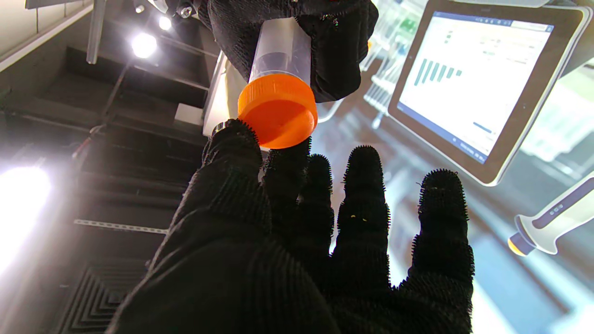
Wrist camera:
Guess how far the spot at pixel <119, 128> is from the lens. Answer in centimetres.
Answer: 341 centimetres from the camera.
the depth at the spot at pixel <107, 122>, in centimetres?
Answer: It's roughly 333 centimetres from the lens.
I need to know if the spot at pixel <578, 151> is closer than 20 centimetres to the camera.
Answer: nope
How far into the scene is the spot at pixel <27, 268>, counting from the camera, in centimetres?
Answer: About 184 centimetres from the camera.
